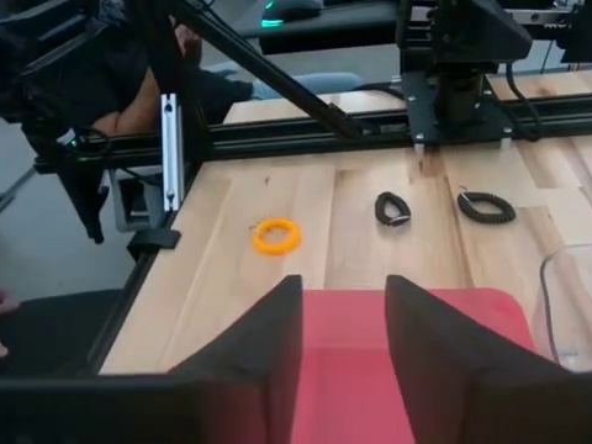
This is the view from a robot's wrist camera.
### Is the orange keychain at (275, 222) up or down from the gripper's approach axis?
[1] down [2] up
[1] down

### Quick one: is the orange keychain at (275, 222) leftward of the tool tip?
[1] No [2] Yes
[2] Yes

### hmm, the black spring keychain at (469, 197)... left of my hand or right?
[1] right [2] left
[1] right

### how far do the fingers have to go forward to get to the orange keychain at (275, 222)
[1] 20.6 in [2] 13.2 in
[2] 13.2 in

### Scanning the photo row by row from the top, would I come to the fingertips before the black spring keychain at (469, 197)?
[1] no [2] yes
[1] no

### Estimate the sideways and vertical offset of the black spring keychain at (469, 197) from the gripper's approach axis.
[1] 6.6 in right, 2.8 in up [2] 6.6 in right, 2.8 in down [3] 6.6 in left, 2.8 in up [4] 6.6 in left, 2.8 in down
[2] 6.6 in right, 2.8 in down

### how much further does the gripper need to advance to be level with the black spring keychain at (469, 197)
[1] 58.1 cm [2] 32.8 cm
[2] 32.8 cm

